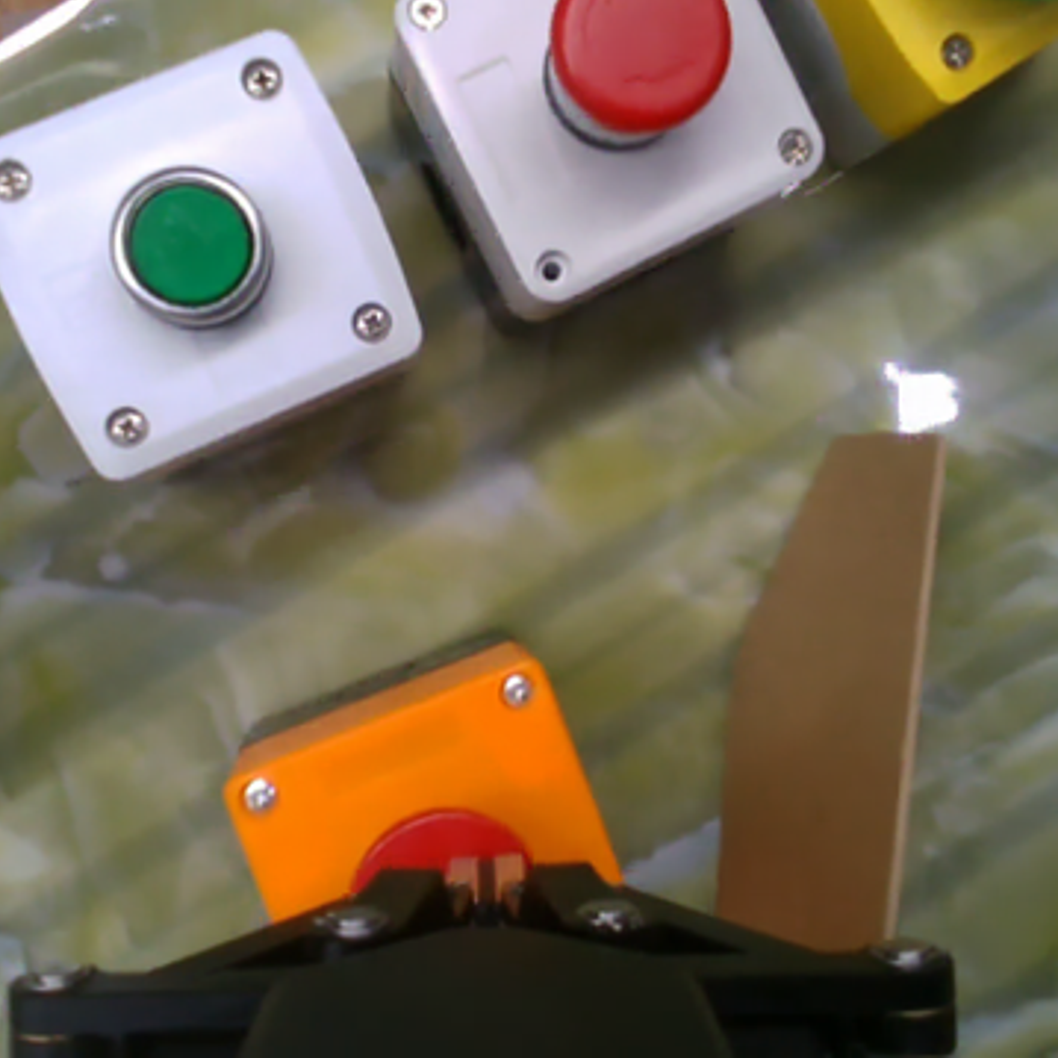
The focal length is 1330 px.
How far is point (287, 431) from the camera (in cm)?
33.8
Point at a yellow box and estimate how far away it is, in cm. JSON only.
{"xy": [935, 42], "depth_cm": 28.7}
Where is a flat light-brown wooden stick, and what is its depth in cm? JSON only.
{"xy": [841, 691], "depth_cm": 29.4}
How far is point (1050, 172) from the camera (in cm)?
36.0
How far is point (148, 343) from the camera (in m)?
0.261
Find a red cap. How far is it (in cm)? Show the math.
Pixel: (638, 66)
Edges: (546, 73), (726, 73)
Apparent size = 726 - 546 = 180 px
Physical size ≈ 3.4 cm
Distance = focal length × physical size / apparent size = 1330 × 3.4 / 180 = 25.1 cm
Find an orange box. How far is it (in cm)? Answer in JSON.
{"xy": [396, 770], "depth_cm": 28.0}
